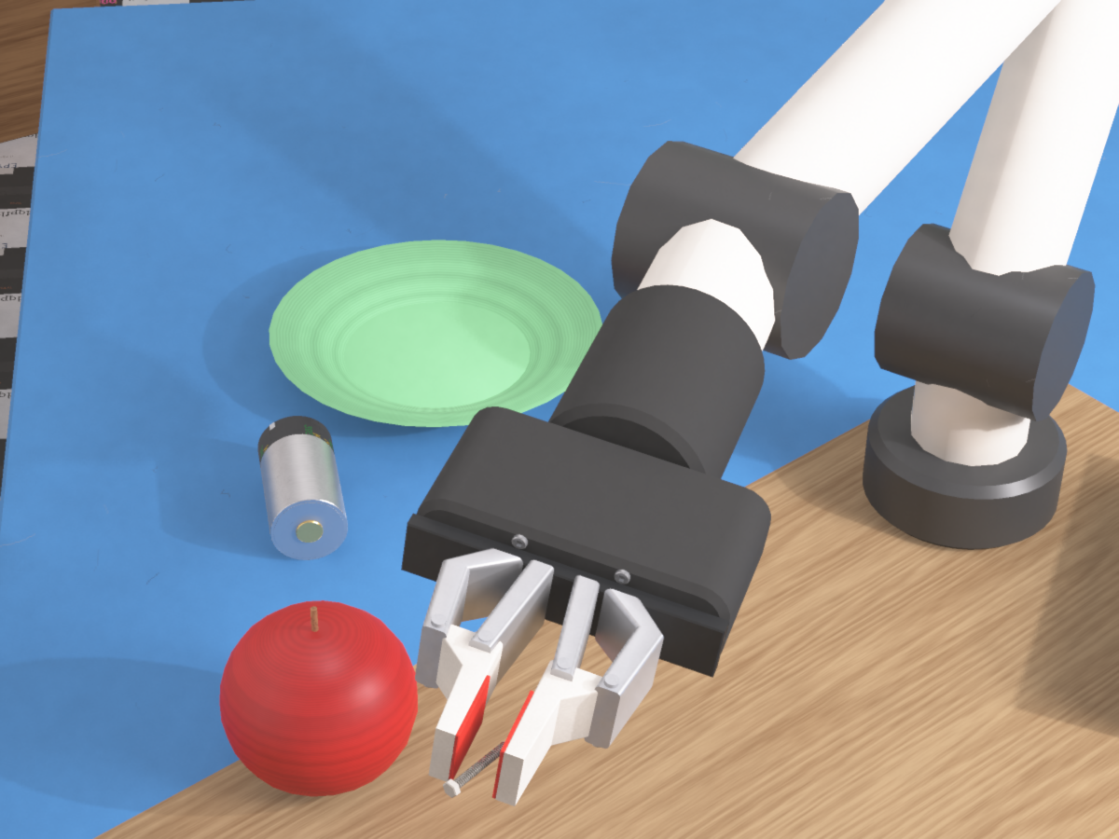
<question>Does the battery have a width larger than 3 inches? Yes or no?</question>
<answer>No.</answer>
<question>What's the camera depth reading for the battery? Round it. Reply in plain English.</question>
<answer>The camera is separated from the battery by 39 inches.</answer>
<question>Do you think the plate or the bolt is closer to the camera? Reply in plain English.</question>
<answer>Looking at the plate and the bolt, what sits nearer the lens is the bolt.</answer>
